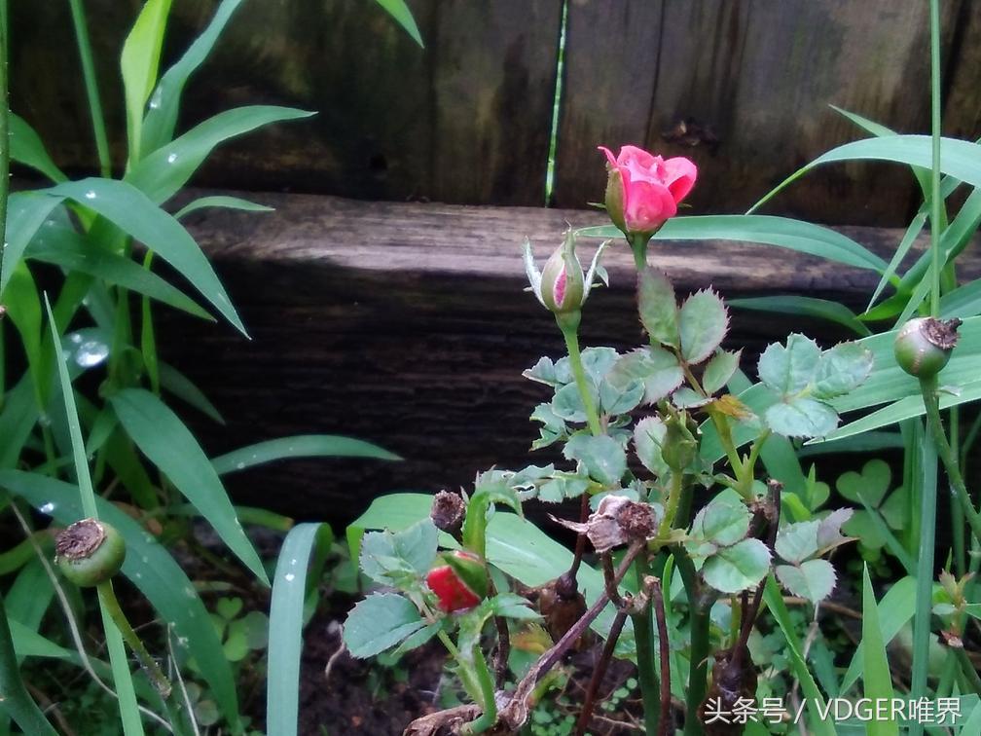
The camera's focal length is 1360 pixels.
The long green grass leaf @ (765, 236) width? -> 1.1 centimetres
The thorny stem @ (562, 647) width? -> 0.4 centimetres
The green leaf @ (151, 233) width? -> 1.4 centimetres
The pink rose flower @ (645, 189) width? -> 2.8 centimetres
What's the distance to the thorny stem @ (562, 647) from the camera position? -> Somewhere near 38.6 centimetres.
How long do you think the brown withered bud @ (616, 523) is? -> I'd put the brown withered bud @ (616, 523) at 2.7 centimetres.
